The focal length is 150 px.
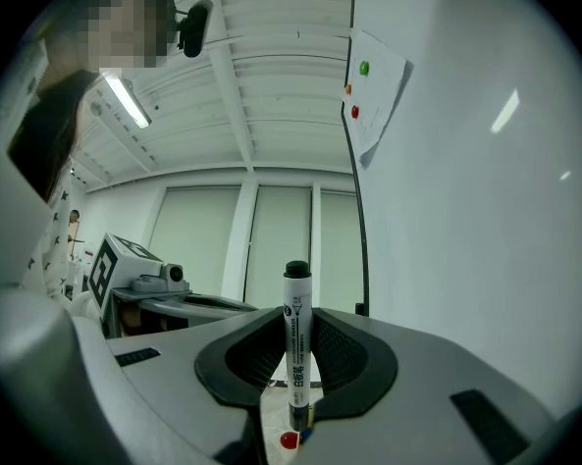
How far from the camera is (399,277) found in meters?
0.151

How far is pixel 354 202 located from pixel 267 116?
1.663 m

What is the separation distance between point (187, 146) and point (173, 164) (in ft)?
1.671

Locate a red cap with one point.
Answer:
[290, 441]

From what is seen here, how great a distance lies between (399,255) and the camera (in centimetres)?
15.5

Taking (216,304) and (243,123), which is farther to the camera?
(243,123)

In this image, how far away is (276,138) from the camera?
1757 mm

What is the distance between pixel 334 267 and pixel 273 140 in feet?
6.057

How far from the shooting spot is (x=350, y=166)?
6.180 ft

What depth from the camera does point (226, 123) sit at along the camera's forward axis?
1.524m

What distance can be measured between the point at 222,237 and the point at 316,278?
1347 millimetres

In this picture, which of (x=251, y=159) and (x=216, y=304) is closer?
(x=216, y=304)

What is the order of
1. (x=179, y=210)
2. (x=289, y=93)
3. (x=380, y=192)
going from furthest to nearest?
(x=179, y=210), (x=289, y=93), (x=380, y=192)

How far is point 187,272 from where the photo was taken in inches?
70.91

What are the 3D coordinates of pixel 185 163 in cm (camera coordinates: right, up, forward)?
(-172.8, 111.4, 200.4)

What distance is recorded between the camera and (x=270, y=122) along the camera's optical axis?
5.052 ft

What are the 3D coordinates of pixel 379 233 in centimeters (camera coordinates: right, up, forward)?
(13.8, -0.2, 21.0)

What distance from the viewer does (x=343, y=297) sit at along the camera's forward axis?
169.7 cm

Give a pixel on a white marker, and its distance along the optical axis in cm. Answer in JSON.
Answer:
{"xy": [295, 345], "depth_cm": 8.8}
